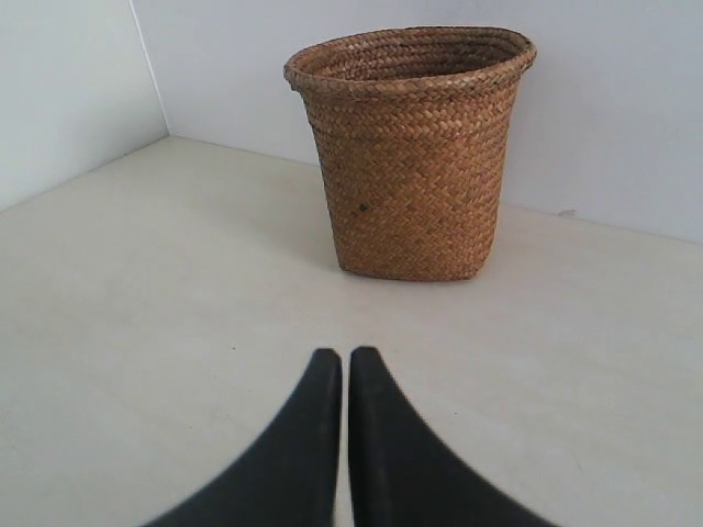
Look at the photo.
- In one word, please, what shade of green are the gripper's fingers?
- Black
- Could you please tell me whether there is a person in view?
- No, there isn't.
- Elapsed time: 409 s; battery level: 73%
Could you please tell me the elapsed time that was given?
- The elapsed time given was 409 s.
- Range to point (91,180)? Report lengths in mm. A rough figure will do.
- 1018 mm
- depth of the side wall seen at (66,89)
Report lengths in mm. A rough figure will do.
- 973 mm
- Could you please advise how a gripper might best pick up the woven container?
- Grip it gently by one side of its rim, with one finger inside and one outside, and lift slowly.
